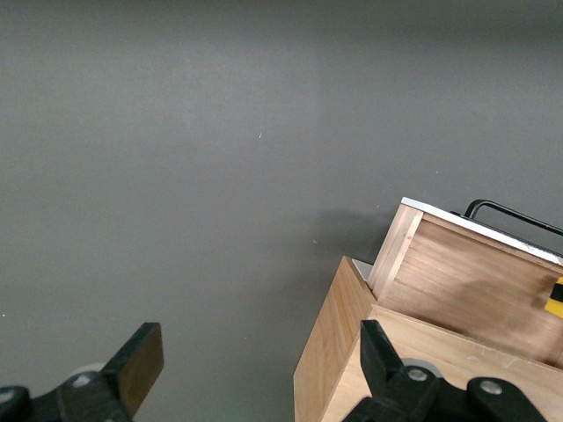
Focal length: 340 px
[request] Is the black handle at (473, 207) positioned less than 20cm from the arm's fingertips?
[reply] Nope
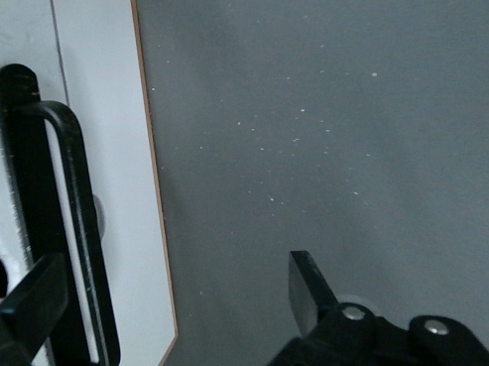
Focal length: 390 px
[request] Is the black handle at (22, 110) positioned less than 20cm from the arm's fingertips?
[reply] Yep
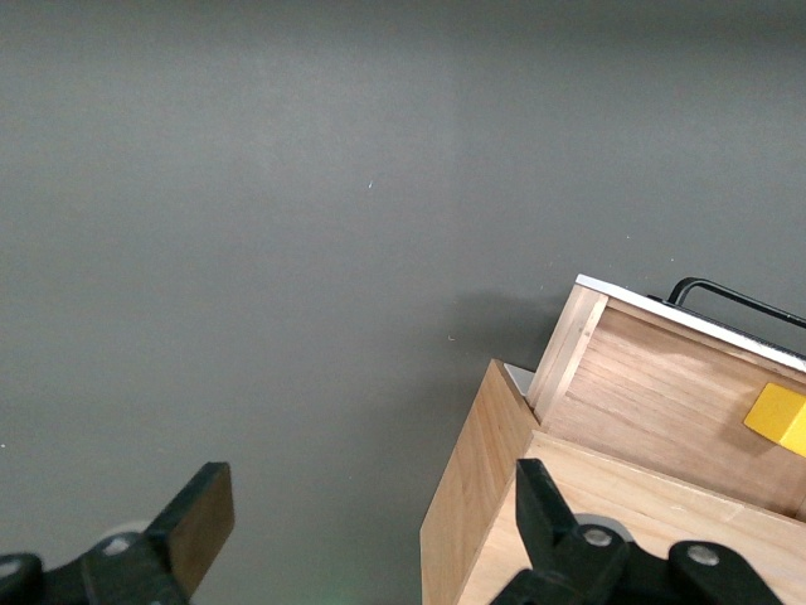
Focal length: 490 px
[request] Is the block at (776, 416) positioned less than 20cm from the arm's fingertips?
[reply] Nope
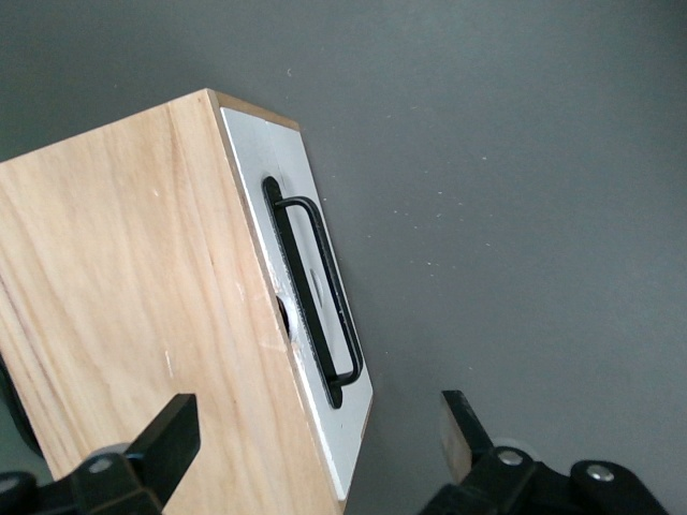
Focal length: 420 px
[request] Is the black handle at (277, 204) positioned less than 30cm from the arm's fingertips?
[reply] Yep
